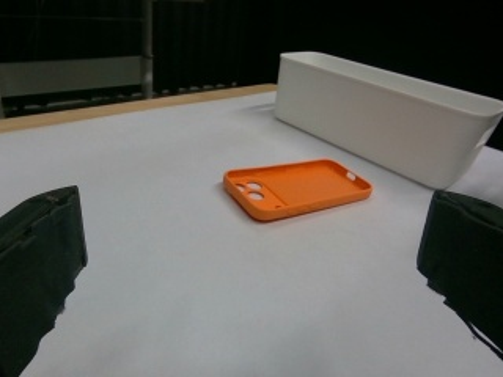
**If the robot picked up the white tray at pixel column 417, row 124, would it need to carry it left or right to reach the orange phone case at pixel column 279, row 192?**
left

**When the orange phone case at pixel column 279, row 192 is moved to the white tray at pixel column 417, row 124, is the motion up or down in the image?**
up

